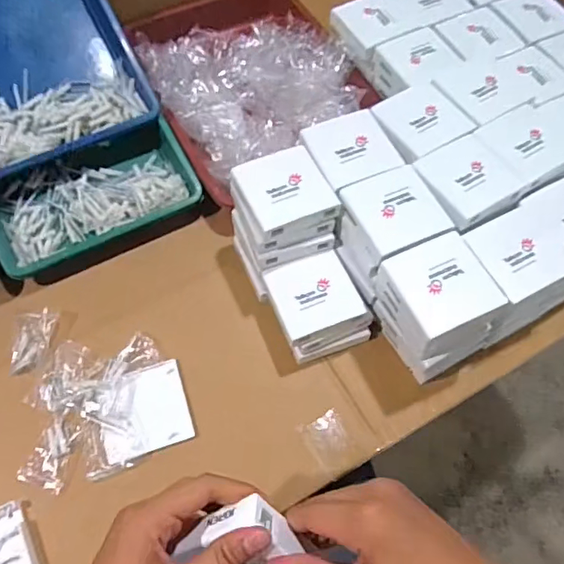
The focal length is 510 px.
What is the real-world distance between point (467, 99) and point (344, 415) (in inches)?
14.88

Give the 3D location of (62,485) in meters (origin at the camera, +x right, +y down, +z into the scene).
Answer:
(-0.210, 0.195, 0.485)

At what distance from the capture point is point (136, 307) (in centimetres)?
57.5

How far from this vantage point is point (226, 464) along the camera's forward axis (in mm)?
499

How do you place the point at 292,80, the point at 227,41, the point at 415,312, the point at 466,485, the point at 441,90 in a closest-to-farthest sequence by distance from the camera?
the point at 415,312, the point at 441,90, the point at 292,80, the point at 227,41, the point at 466,485

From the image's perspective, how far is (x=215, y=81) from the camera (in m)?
0.694

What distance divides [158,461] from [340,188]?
0.327 metres

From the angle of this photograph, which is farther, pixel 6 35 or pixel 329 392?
pixel 6 35

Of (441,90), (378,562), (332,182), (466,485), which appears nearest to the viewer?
(378,562)

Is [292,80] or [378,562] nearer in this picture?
[378,562]

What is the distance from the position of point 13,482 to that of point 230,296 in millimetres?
283

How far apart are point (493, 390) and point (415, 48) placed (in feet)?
3.106

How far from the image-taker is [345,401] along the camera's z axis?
0.542 m

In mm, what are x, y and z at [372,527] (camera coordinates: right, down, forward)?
(54, 146, 301)

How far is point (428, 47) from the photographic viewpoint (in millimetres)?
640

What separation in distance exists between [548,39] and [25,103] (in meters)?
0.657

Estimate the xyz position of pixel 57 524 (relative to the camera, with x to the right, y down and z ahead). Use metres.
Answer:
(-0.207, 0.224, 0.468)

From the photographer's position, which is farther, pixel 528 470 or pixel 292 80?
pixel 528 470

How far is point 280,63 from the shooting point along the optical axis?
69.1 cm

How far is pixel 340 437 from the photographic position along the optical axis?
52.5 cm

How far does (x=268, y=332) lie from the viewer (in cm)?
57.1

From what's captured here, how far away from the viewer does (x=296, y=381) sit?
1.796 ft

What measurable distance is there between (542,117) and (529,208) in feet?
0.393
